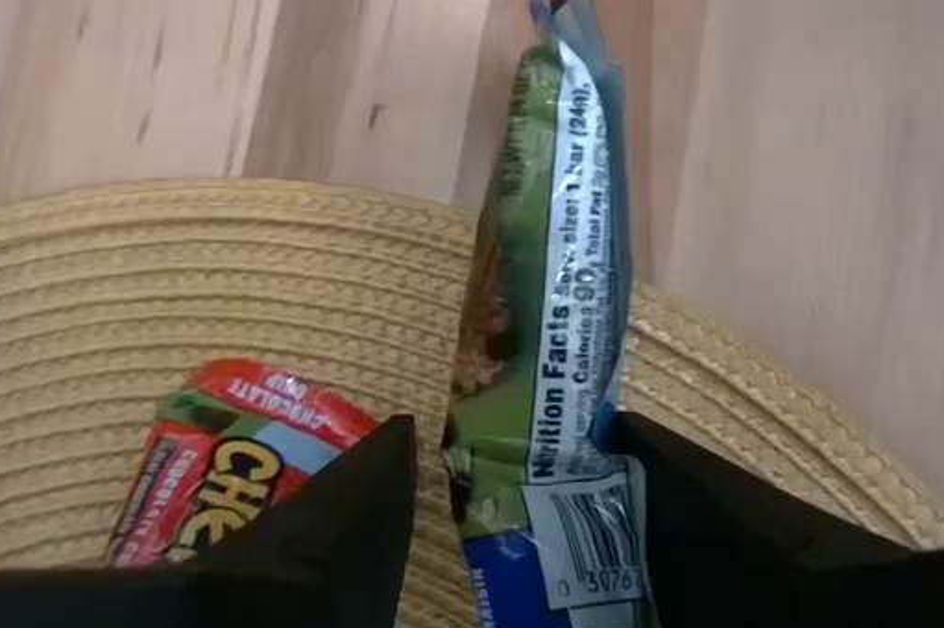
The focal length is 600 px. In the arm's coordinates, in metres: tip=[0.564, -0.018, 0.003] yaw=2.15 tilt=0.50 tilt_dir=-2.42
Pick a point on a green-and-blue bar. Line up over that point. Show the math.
Green-and-blue bar: pixel (542, 294)
Where the gripper would land: (513, 437)
Error right in the picture ≈ 0.004 m
Error up in the picture ≈ 0.021 m
Picture right, in the arm's axes = (cos(yaw), sin(yaw)) = (cos(2.15), sin(2.15)) = (-0.547, 0.837)
Picture up, in the arm's axes = (-sin(yaw), cos(yaw)) = (-0.837, -0.547)
Move = error right * picture right + error up * picture up = 0.004 * (-0.547, 0.837) + 0.021 * (-0.837, -0.547) = (-0.020, -0.008) m
New position = tip + move = (0.564, -0.018) + (-0.020, -0.008) = (0.544, -0.026) m
Length of the move = sqrt((-0.020)^2 + (-0.008)^2) = 0.022 m
Lined up to begin with (within 0.02 m)? 0.022 >= 0.02, so no
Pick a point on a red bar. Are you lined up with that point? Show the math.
Red bar: pixel (228, 460)
Where the gripper would land: (513, 437)
Error right in the picture ≈ -0.048 m
Error up in the picture ≈ -0.003 m
Picture right, in the arm's axes = (cos(yaw), sin(yaw)) = (cos(2.15), sin(2.15)) = (-0.547, 0.837)
Picture up, in the arm's axes = (-sin(yaw), cos(yaw)) = (-0.837, -0.547)
Move = error right * picture right + error up * picture up = -0.048 * (-0.547, 0.837) + (-0.003) * (-0.837, -0.547) = (0.029, -0.039) m
New position = tip + move = (0.564, -0.018) + (0.029, -0.039) = (0.593, -0.057) m
Length of the move = sqrt(0.029^2 + (-0.039)^2) = 0.049 m
Lined up (within 0.02 m)? 0.049 >= 0.02, so no
